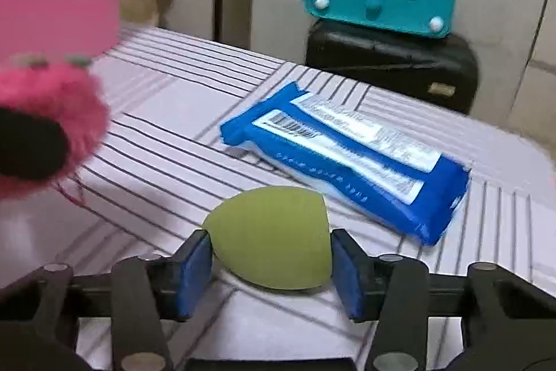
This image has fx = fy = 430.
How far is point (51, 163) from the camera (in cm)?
10.7
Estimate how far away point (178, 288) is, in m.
0.097
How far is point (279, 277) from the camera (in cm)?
14.5
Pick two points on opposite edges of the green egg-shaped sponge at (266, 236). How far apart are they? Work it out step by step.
Real size ≈ 3.7 cm
Endpoints: (263, 188), (271, 288)
Size in pixels = √((271 - 263)² + (288 - 188)²) = 100 px
